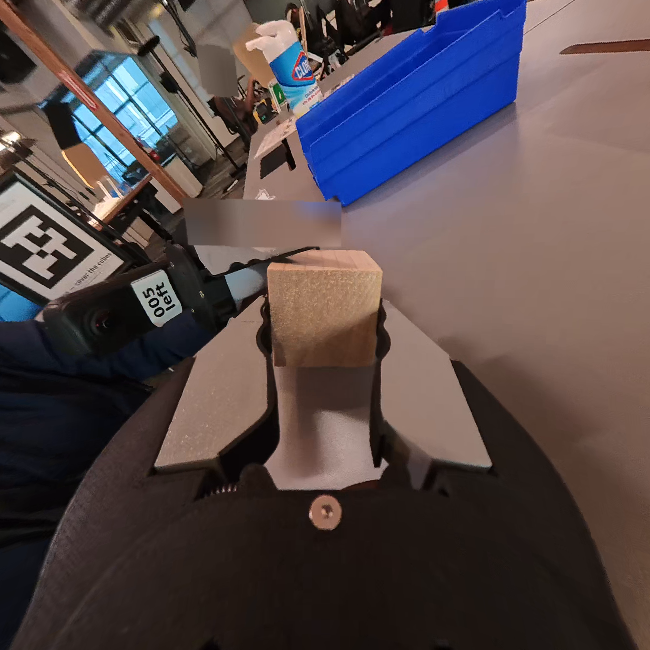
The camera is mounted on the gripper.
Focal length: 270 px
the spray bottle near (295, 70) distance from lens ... 24.3 in
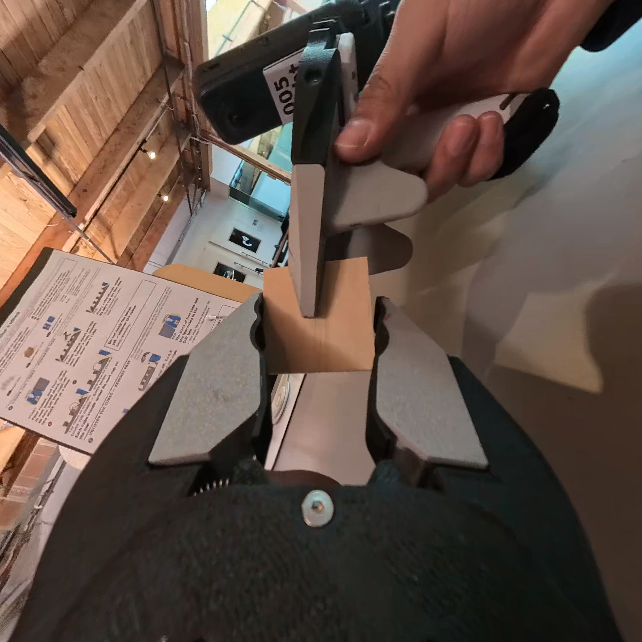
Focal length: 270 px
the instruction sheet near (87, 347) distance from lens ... 17.2 in
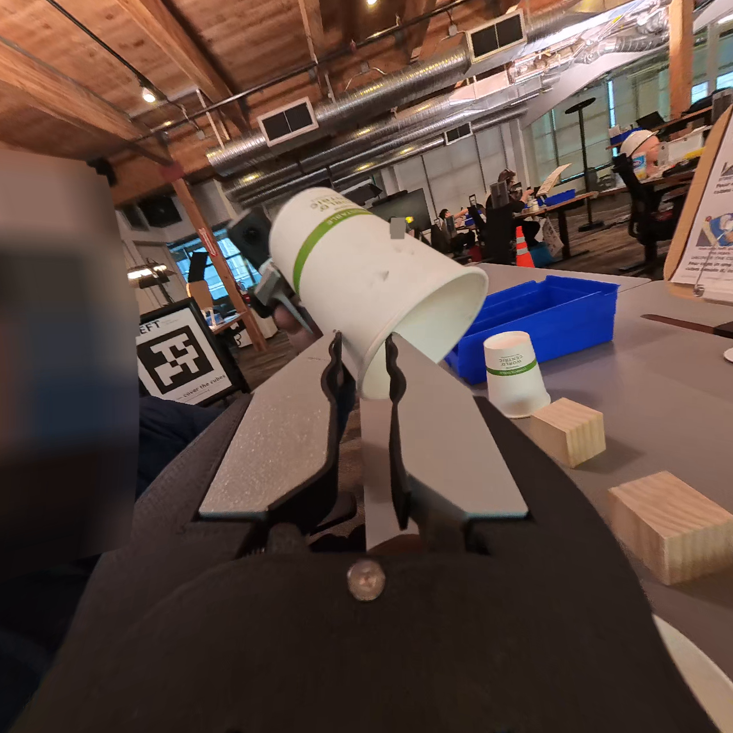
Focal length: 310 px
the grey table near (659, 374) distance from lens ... 17.7 in
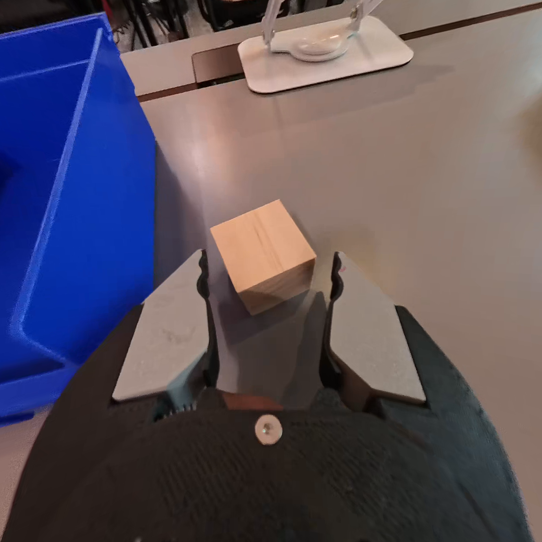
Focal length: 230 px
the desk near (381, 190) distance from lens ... 8.4 in
